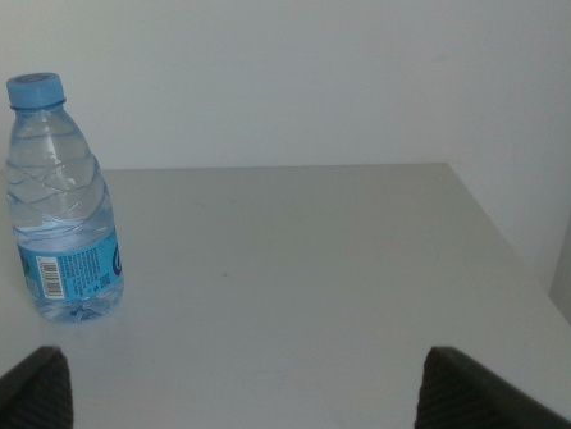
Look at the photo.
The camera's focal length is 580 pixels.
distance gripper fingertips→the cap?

Around 26.6 centimetres to the cap.

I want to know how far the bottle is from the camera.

36.5 centimetres.

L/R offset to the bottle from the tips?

10.4 centimetres left, more or less.

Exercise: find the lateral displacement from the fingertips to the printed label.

Looks like 10.3 centimetres left.

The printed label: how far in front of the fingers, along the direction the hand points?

24.9 centimetres in the pointing direction.

